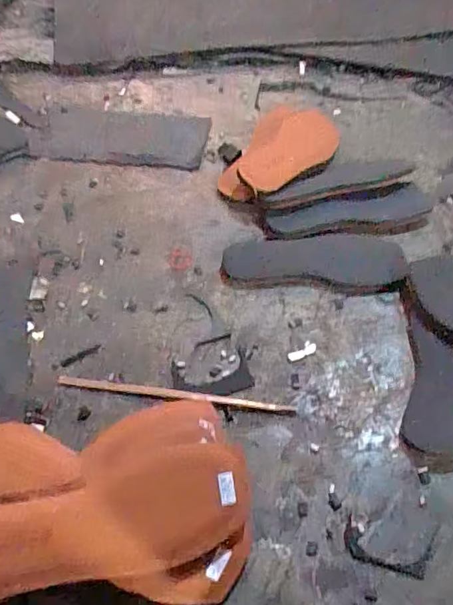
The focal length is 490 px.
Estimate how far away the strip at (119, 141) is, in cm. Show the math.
Edge pixels: (27, 130), (206, 144)
True size ~ 29.3 cm
Apparent size = sqrt((206 - 27)**2 + (144 - 130)**2) = 180 px
Depth = focal length * true size / apparent size = 490 * 29.3 / 180 = 79.8 cm
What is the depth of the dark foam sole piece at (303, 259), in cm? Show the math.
Edge pixels: (221, 263), (409, 263)
True size ~ 24.3 cm
Apparent size = 409 - 221 = 188 px
Depth = focal length * true size / apparent size = 490 * 24.3 / 188 = 63.3 cm
